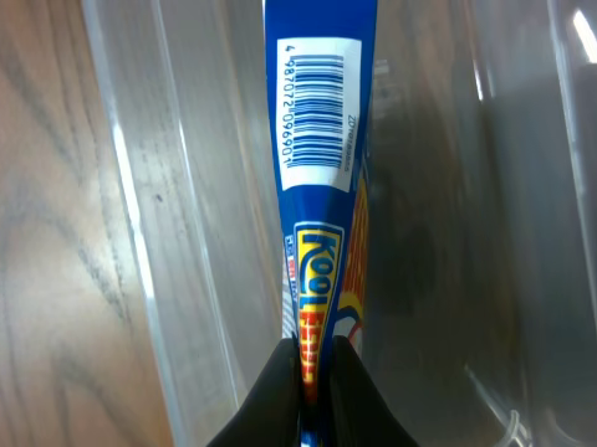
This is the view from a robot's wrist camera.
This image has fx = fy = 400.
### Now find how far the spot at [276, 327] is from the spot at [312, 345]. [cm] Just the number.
13.4

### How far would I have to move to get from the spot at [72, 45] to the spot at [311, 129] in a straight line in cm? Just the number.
19.5

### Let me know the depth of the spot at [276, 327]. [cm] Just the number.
21.0

